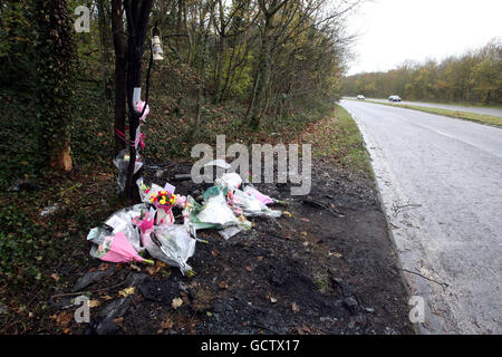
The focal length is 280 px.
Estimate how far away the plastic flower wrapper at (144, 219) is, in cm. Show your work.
Opposite edges: (133, 223), (155, 211)
Real span ≈ 30.9 cm
Span in the image = sqrt((155 - 133)^2 + (223 - 211)^2) = 25 px
Distance = focal length * real span / span in the image = 280 * 30.9 / 25 = 346.1 cm
